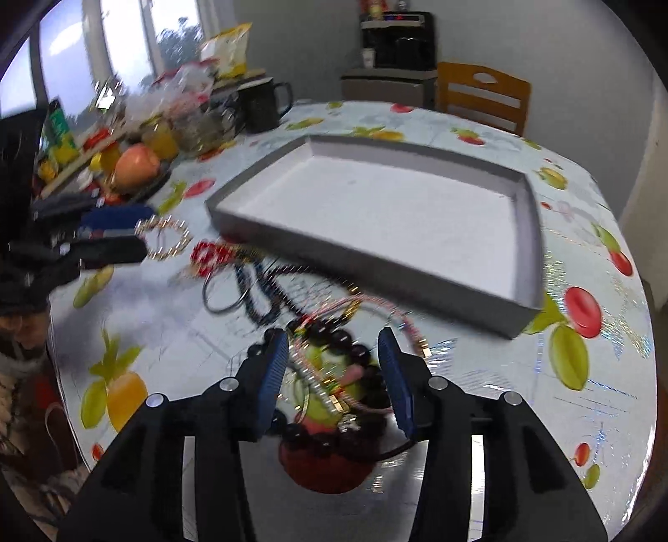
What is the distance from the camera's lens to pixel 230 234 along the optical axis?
0.237m

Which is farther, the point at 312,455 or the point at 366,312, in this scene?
the point at 366,312

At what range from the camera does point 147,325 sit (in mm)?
181

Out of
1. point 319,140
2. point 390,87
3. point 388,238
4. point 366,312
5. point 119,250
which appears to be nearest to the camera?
point 119,250

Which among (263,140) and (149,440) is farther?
(263,140)

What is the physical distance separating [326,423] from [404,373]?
6.7 cm

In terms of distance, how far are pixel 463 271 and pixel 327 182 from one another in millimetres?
182

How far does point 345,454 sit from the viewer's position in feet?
0.361

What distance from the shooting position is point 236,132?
483 mm

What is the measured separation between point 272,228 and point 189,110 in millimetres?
594

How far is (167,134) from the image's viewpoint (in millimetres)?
444

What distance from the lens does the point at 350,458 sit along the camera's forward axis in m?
0.109

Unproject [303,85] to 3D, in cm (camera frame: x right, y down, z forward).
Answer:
(-15.2, -107.2, 116.8)

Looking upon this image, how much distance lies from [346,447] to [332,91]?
1779 millimetres

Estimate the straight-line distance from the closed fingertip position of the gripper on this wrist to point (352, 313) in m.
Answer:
0.042

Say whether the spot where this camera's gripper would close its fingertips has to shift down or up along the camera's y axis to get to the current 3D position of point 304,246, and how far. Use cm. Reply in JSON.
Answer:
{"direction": "up", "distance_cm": 5.6}

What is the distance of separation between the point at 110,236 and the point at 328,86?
1.691 metres

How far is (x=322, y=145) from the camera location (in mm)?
325

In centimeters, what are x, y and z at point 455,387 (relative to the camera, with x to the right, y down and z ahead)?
(4.2, 3.8, 7.3)

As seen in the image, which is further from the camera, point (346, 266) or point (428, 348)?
point (346, 266)

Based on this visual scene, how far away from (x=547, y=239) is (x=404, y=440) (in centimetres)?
23.8

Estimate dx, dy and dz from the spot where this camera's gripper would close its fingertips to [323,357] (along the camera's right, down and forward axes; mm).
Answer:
(-5, 15, 23)

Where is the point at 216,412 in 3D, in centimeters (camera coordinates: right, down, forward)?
(-3.4, 4.2, 6.3)

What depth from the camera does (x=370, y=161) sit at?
1.004 feet

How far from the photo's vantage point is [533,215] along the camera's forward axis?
0.171 meters

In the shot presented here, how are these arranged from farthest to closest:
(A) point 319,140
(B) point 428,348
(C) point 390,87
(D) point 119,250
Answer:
(C) point 390,87
(A) point 319,140
(B) point 428,348
(D) point 119,250

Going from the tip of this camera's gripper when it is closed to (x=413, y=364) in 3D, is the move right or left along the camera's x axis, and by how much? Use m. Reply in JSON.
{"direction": "right", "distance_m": 0.030}
